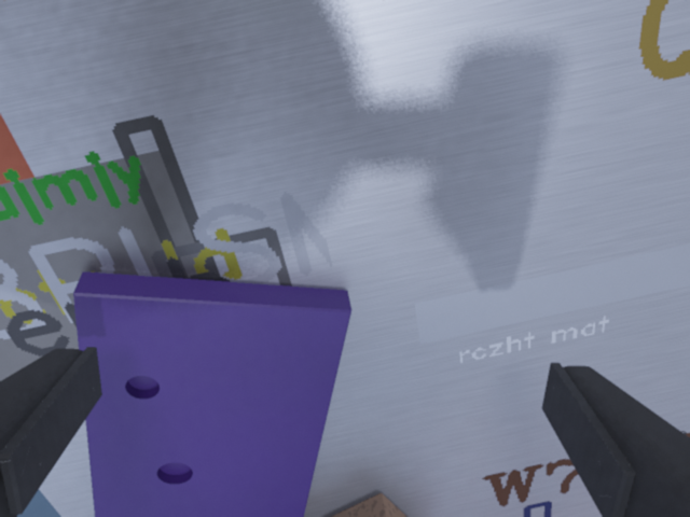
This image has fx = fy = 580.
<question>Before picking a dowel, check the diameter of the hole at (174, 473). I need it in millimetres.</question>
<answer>10 mm</answer>
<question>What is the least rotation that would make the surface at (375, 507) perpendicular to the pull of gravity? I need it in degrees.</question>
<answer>90 deg</answer>
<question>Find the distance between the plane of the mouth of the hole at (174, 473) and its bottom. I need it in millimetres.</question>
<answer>3 mm</answer>
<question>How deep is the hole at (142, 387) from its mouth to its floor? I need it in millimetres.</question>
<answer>3 mm</answer>
